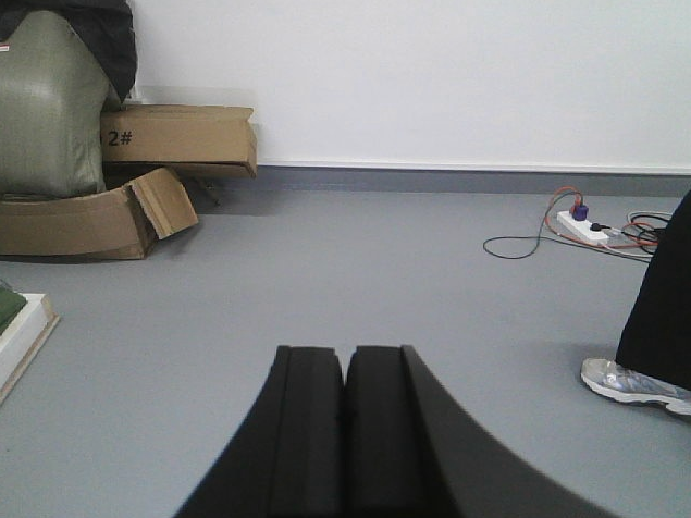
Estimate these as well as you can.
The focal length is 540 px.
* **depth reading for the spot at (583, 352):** 1.48 m.
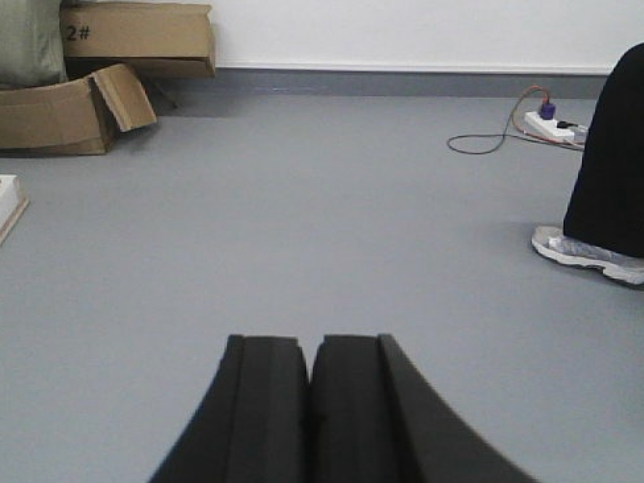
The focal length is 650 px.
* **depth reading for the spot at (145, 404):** 1.28 m.
